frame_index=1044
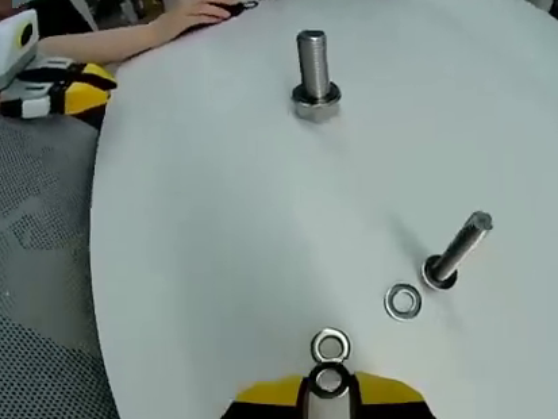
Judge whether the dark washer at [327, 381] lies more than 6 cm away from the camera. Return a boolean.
True

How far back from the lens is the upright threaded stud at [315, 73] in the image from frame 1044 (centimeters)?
18.2 cm.

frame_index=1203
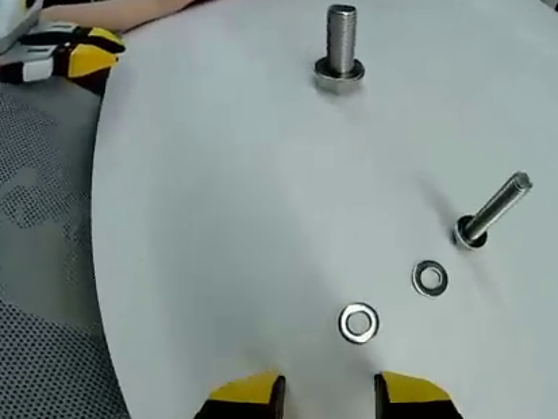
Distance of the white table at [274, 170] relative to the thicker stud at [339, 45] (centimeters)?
9.8 cm.

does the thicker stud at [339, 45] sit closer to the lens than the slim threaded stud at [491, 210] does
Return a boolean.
False

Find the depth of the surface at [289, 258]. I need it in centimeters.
14.5 cm.

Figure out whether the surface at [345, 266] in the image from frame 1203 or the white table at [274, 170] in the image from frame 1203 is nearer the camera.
The surface at [345, 266] in the image from frame 1203.

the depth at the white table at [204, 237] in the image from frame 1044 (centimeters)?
17.4 cm.

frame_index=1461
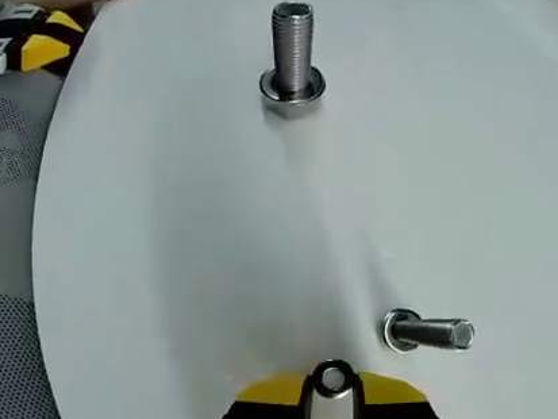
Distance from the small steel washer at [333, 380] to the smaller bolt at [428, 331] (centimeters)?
5.5 cm.

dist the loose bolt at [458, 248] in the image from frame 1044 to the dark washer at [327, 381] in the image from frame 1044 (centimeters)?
8.5 cm.

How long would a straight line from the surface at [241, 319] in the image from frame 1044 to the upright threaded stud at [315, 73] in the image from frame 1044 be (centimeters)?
16.3 cm.

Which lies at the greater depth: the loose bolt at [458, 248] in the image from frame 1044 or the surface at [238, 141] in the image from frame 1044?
The surface at [238, 141] in the image from frame 1044.

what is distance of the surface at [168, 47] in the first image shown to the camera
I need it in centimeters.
39.6 cm.

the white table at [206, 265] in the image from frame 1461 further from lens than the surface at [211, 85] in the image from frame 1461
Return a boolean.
False

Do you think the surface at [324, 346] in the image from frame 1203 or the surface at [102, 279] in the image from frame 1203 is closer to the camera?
The surface at [324, 346] in the image from frame 1203.

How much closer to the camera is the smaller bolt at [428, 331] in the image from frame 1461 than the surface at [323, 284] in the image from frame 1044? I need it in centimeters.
6.3 cm.

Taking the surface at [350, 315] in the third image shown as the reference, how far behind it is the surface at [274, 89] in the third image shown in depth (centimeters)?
3.2 cm.

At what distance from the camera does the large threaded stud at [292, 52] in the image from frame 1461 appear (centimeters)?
12.7 cm.

